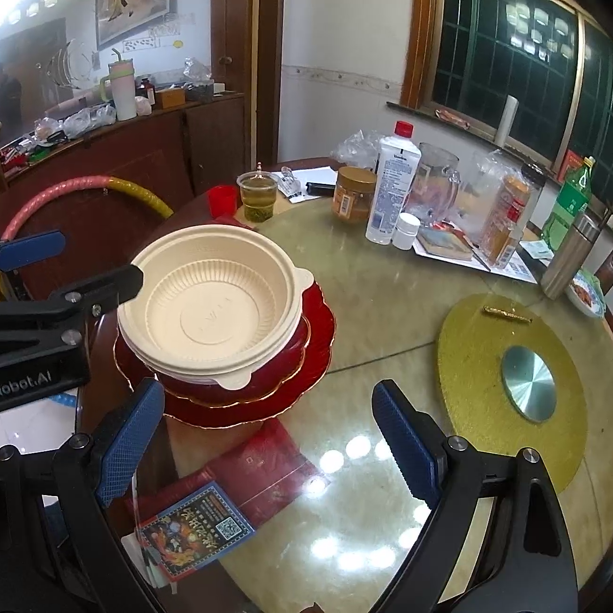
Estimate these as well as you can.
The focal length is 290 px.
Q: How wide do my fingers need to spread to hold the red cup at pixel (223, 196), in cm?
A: 5.2 cm
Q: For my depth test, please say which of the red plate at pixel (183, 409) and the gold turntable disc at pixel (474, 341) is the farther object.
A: the gold turntable disc
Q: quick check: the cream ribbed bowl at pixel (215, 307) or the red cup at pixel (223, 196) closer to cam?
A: the cream ribbed bowl
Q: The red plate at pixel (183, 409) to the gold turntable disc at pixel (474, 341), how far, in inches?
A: 13.9 in
